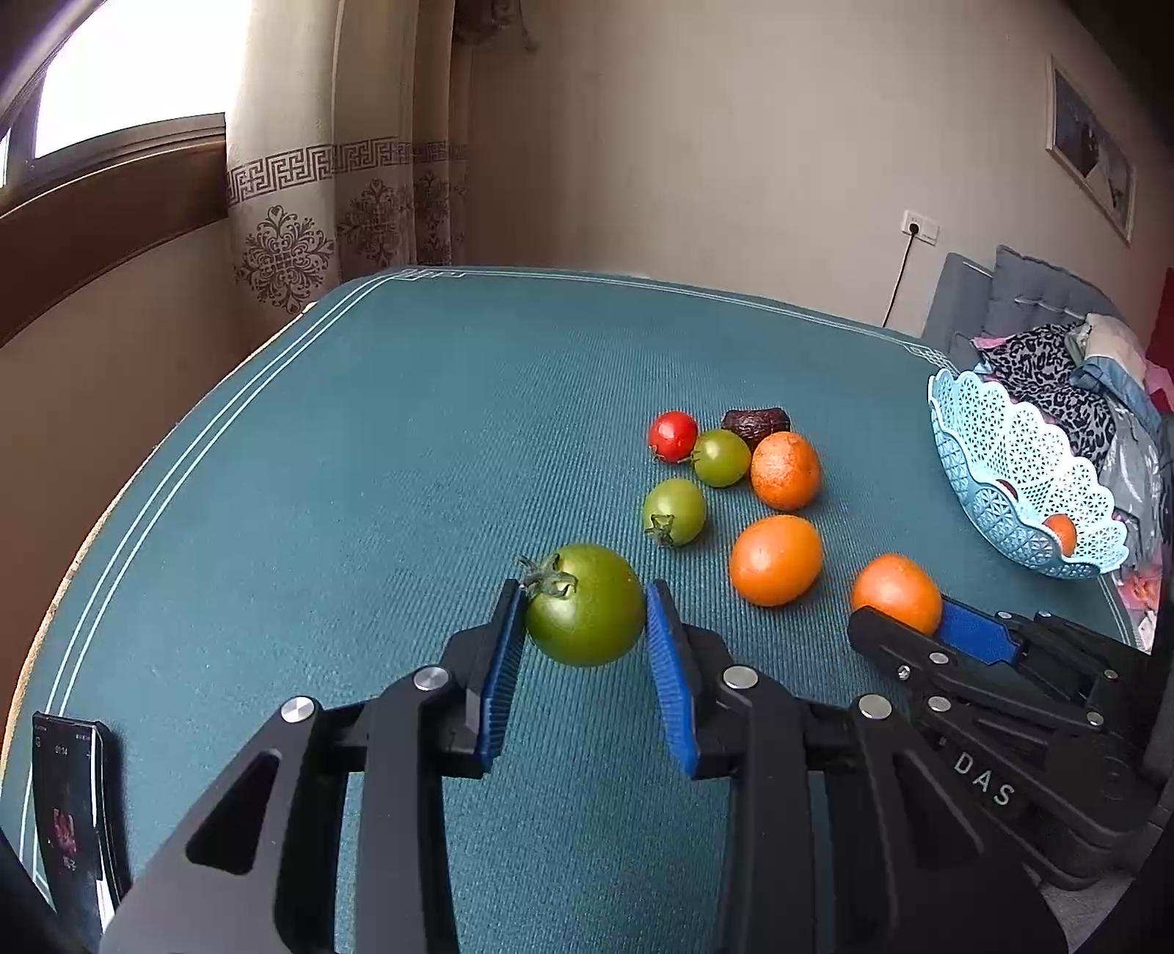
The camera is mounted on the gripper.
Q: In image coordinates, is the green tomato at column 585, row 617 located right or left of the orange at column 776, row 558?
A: left
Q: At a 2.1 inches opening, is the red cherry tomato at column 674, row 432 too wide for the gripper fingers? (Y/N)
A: N
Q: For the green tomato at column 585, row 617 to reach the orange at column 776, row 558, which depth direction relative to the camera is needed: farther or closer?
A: farther
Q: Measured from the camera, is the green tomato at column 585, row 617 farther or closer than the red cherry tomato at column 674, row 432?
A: closer
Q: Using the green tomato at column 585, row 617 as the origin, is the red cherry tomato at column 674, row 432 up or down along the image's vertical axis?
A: up
